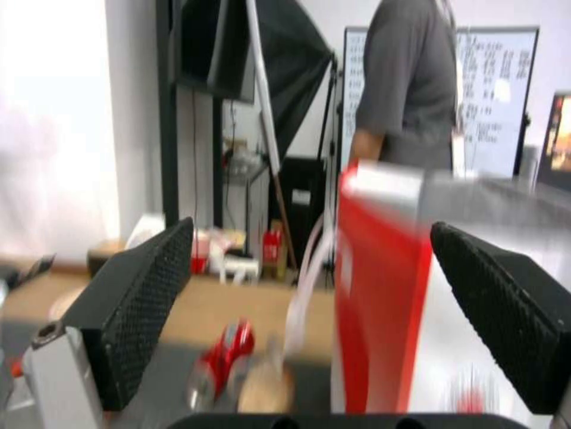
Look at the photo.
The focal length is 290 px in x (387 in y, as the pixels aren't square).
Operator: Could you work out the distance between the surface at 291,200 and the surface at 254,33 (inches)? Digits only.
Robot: 68.1
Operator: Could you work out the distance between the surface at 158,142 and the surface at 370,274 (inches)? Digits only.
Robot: 35.1
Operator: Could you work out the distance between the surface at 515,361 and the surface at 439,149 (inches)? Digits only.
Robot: 30.4
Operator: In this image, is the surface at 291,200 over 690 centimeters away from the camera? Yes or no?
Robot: no
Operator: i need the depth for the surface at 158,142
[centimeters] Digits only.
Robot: 94.3
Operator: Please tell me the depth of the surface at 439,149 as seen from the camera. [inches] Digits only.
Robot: 29.6
